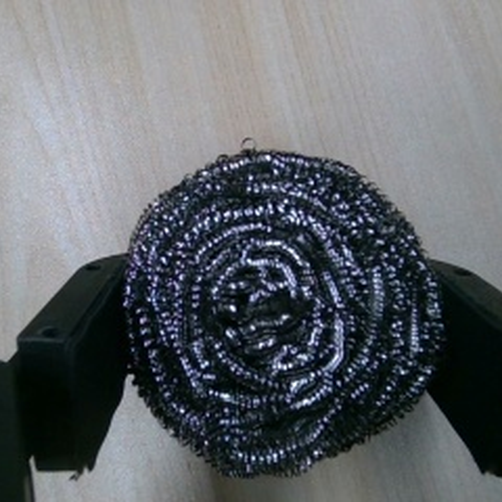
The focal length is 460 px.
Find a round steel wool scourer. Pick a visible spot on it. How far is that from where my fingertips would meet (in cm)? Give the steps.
Where the fingertips would meet: at (260, 285), depth ≈ 11.2 cm
Round steel wool scourer: at (283, 302), depth ≈ 6.6 cm
Ahead = object depth − fingertip depth = 6.6 − 11.2 = -4.6 cm
Right of the fingertips ≈ 0.0 cm
Down from the fingertips ≈ -0.1 cm
Straight-line distance = √(ahead² + right² + down²) = √((-4.6)² + 0.0² + (-0.1)²) = 4.6 cm
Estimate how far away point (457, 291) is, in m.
0.077
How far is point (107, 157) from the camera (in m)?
0.120
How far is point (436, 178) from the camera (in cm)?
11.2
